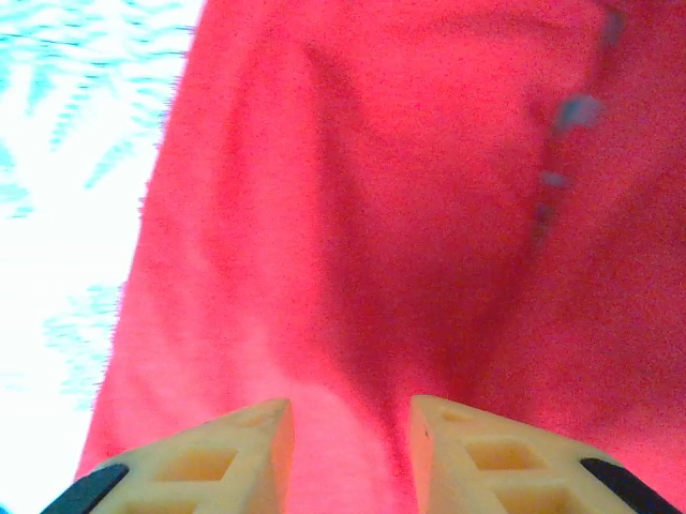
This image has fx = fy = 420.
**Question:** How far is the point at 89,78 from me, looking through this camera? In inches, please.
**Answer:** About 5.5 inches.

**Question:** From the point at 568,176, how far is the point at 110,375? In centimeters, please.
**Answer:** About 16.8 centimeters.

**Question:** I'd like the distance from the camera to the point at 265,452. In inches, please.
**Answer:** About 2.6 inches.

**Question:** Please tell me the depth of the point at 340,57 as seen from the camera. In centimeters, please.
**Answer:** About 12.1 centimeters.

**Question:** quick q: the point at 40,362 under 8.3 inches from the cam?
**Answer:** Yes.

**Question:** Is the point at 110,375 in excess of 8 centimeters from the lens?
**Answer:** Yes.

